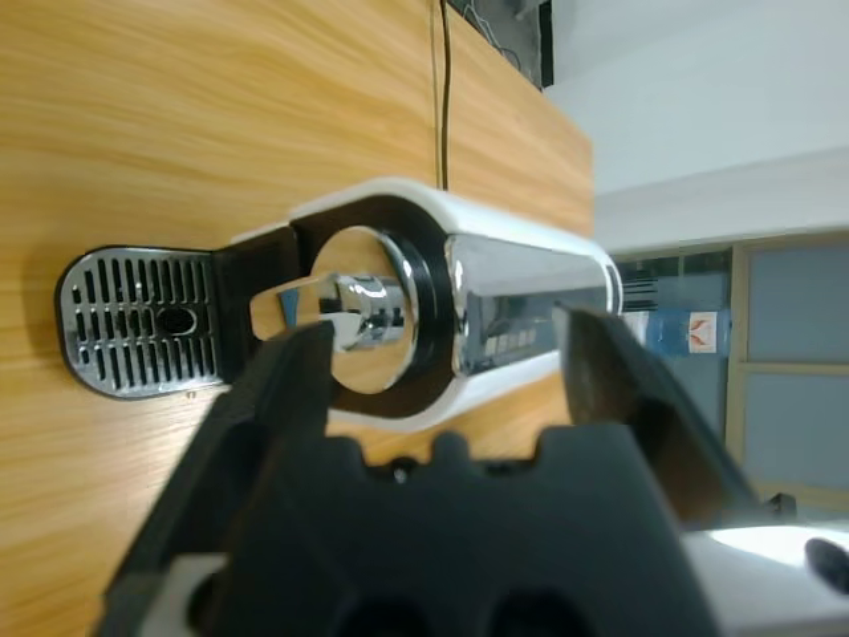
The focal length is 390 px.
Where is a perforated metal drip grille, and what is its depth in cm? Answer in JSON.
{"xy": [137, 305], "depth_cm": 21.3}
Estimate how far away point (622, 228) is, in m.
2.039
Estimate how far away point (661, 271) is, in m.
2.332
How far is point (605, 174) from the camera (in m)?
2.065
